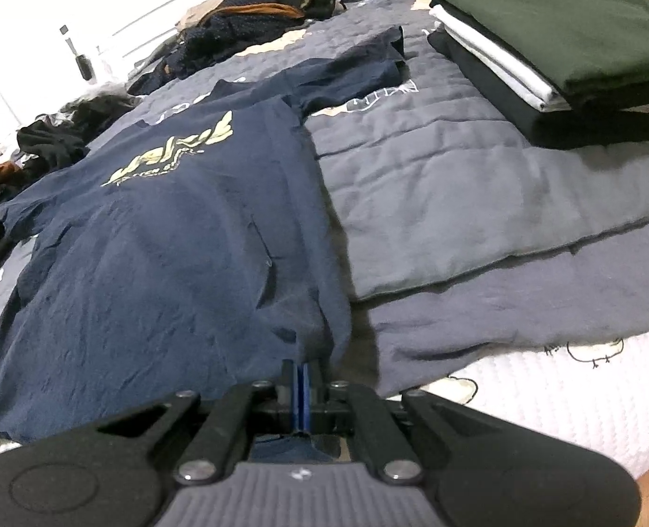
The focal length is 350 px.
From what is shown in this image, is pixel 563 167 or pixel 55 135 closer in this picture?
pixel 563 167

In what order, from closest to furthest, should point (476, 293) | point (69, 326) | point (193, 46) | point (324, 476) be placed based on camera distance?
point (324, 476), point (476, 293), point (69, 326), point (193, 46)

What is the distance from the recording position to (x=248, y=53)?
83.0 centimetres

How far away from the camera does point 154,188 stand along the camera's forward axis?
1.246 ft

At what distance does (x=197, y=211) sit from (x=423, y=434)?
0.997 ft

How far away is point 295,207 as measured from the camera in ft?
0.872

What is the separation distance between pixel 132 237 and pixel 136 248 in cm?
2.4

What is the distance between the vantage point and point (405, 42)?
517mm

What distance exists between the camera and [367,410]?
8.0cm

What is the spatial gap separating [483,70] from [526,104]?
0.103 m

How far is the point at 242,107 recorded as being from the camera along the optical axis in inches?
18.71

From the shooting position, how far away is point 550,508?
0.036 metres

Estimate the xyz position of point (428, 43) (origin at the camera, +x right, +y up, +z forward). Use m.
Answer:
(0.184, 0.377, 0.493)

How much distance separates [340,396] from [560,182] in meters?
0.250

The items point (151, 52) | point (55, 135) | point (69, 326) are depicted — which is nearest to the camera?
point (69, 326)

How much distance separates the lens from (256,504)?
0.144 ft

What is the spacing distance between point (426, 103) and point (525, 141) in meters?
0.123

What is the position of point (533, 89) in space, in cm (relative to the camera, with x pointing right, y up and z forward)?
(18.0, 15.0, 23.1)

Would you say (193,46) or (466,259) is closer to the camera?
(466,259)

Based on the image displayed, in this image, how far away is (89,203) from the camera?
0.411 metres

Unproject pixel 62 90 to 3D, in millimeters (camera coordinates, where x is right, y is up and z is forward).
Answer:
(-1776, 1250, 1681)

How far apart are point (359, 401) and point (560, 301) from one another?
17.5 centimetres

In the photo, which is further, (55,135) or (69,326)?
(55,135)
